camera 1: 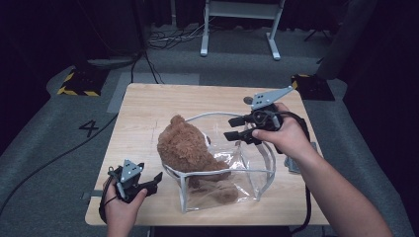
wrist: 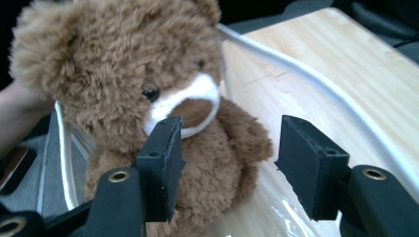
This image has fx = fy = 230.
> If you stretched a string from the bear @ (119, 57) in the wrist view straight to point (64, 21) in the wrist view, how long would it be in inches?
1.6
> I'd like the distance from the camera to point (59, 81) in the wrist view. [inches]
5.9
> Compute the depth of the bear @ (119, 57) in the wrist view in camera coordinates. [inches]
5.8
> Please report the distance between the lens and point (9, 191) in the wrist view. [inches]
42.7
